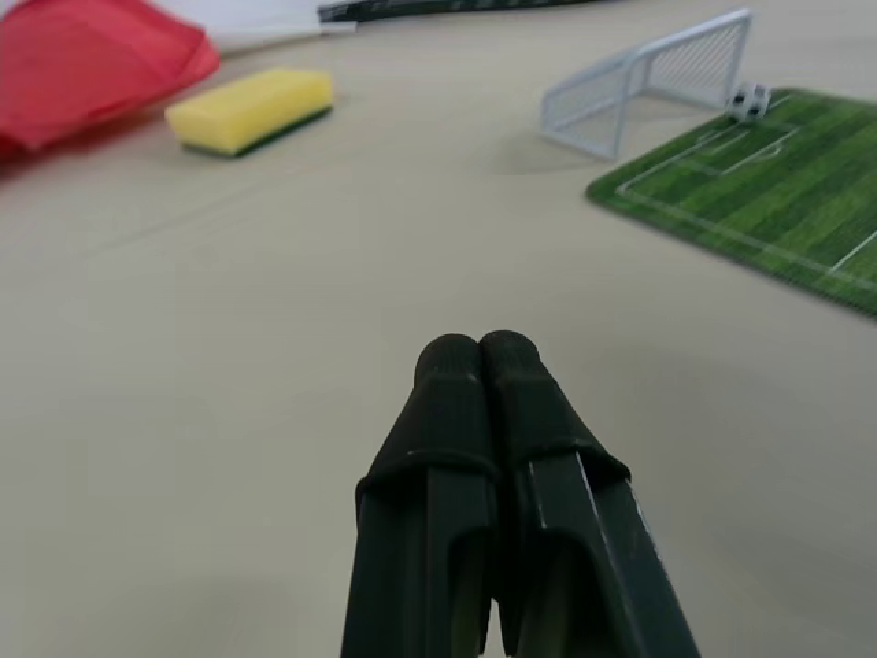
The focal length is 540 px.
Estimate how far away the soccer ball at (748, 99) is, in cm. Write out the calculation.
Real span ~ 2.3 cm
Opposite edges: (744, 122), (752, 83)
Span in pixels = sqrt((752 - 744)**2 + (122 - 83)**2) = 40 px
Distance from the camera = focal length * real span / span in pixels = 540 * 2.3 / 40 = 31.1 cm
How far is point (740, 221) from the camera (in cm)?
23.2
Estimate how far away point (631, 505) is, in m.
0.061
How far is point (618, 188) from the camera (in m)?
0.269
